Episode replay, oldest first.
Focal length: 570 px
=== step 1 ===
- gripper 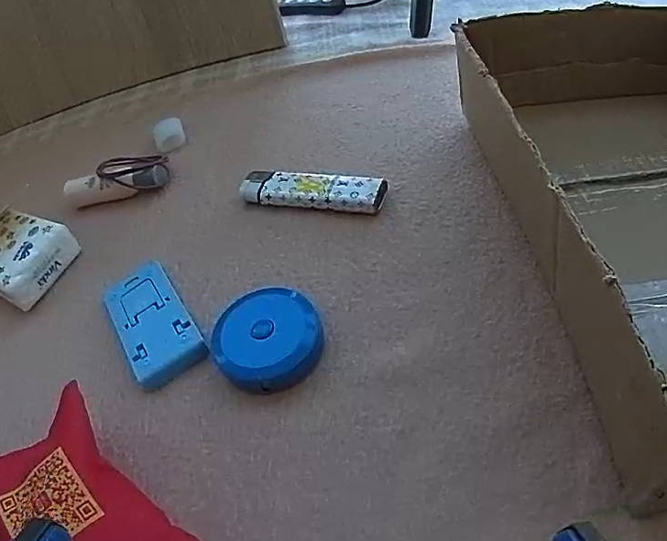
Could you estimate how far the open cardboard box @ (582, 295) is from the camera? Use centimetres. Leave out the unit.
19.2
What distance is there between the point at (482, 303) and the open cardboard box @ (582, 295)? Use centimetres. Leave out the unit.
6.1
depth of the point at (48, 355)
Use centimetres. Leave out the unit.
28.4
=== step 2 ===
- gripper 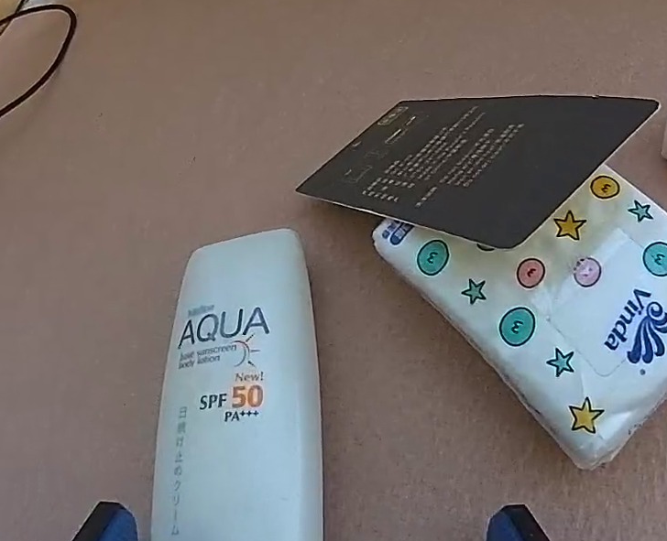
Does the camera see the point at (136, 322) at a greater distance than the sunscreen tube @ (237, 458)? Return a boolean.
True
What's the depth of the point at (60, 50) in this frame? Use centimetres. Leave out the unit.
32.1
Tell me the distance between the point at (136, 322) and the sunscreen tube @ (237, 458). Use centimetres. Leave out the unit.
8.6
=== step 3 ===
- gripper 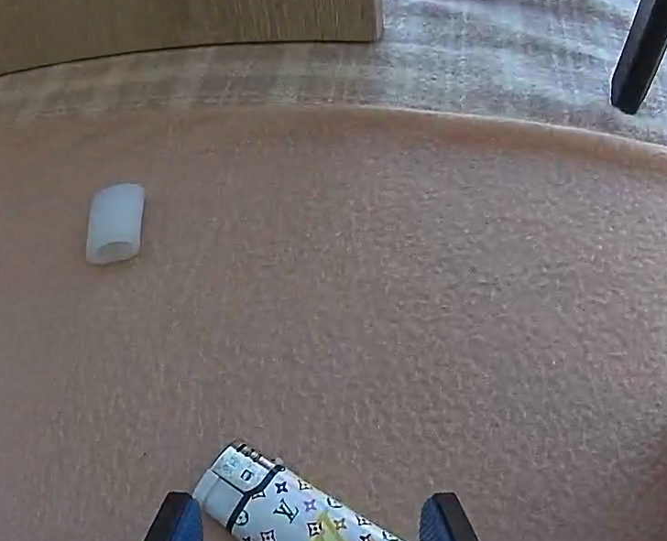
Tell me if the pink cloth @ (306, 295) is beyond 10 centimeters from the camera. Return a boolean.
True
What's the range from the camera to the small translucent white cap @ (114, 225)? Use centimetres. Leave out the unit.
19.8
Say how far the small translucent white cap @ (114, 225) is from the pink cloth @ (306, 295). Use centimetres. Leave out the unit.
7.7
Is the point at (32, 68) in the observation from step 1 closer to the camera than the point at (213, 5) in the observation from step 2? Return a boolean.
False
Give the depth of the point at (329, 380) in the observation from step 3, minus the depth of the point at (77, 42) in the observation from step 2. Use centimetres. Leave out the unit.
-15.8
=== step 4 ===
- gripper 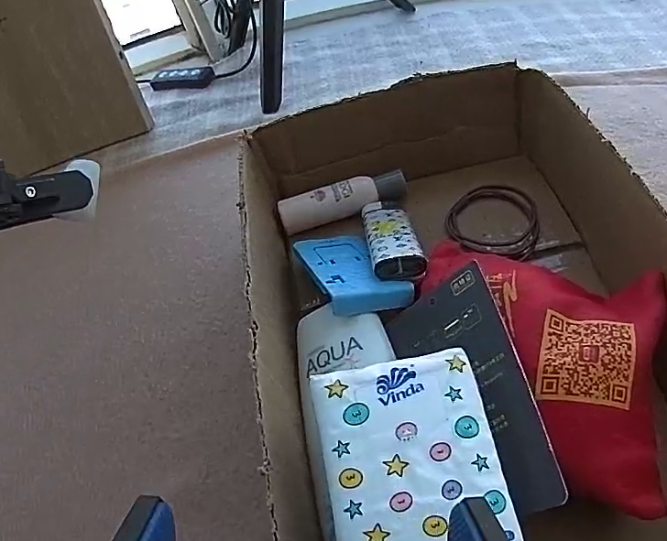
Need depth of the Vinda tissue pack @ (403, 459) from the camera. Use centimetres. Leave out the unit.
16.1
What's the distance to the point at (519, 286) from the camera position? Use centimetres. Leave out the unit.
21.3
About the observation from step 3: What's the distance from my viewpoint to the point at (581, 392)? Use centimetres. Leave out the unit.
15.2
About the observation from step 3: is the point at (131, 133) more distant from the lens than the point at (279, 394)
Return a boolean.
True
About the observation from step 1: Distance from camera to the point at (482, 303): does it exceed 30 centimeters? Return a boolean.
False
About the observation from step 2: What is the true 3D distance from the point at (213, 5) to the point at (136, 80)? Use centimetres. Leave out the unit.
5.6
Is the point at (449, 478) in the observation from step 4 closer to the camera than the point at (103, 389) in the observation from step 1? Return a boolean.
True
